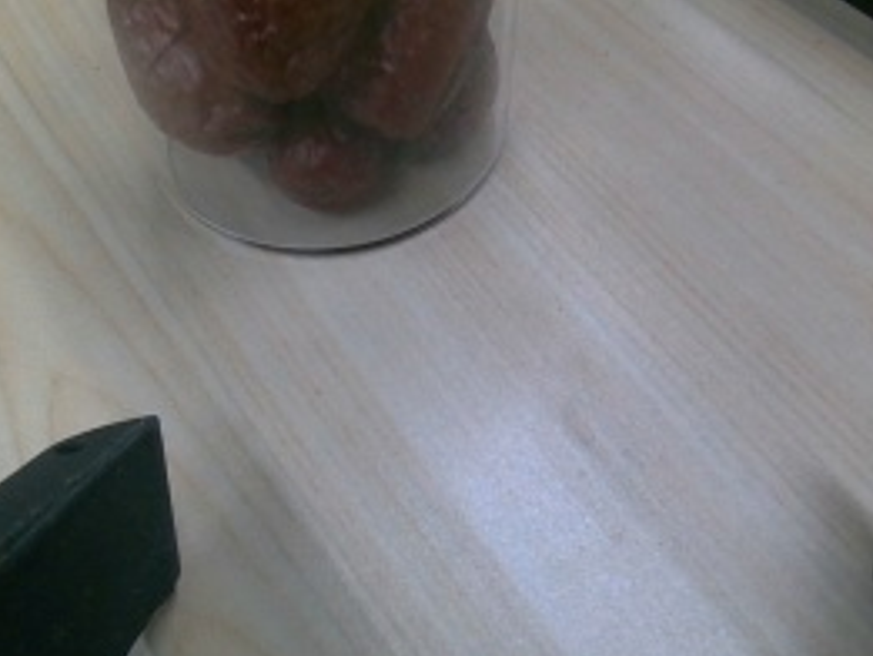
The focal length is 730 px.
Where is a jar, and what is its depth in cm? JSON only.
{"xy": [322, 102], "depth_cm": 10.0}
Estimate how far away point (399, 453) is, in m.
0.104
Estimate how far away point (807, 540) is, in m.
0.098
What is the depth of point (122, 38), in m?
0.099
